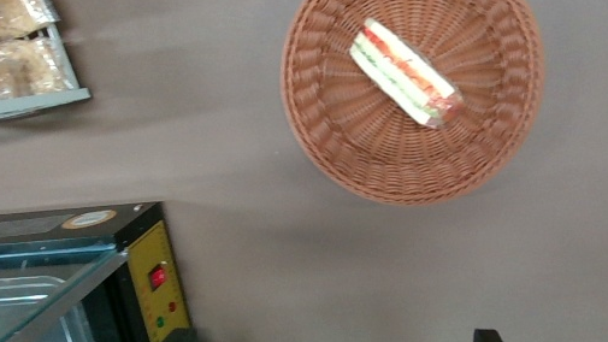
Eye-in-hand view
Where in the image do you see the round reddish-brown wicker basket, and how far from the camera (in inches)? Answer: column 336, row 133, 23.1 inches
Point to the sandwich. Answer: column 401, row 75
